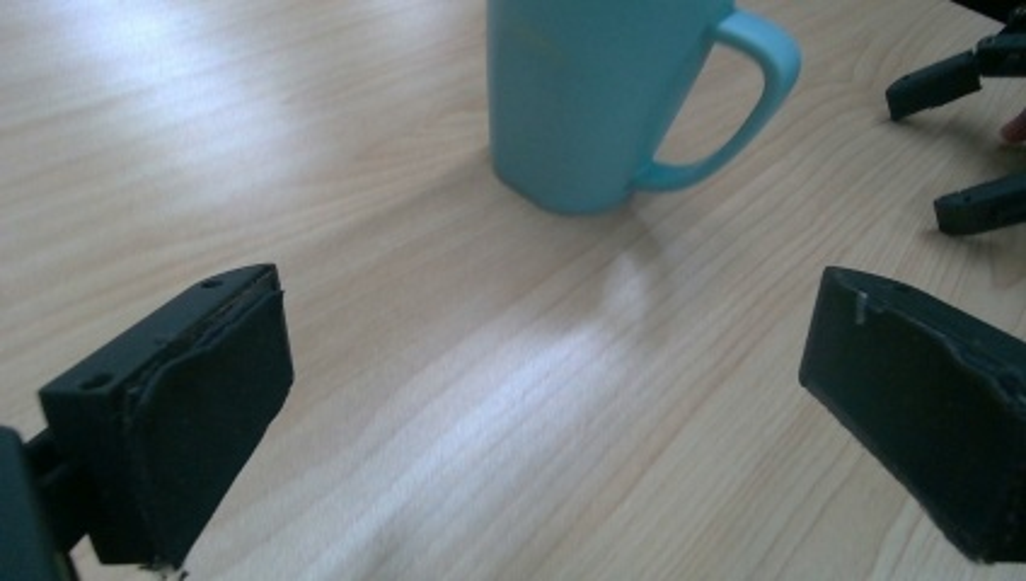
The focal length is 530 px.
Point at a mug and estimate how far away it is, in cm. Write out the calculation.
Pixel: (606, 98)
Edges: (490, 107), (777, 107)
Span in pixels = 777 - 490 = 287 px
True span: about 10.5 cm
Depth = focal length * true span / span in pixels = 530 * 10.5 / 287 = 19.4 cm
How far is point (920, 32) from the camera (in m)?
0.379
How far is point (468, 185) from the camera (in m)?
0.238
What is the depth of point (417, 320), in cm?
19.5
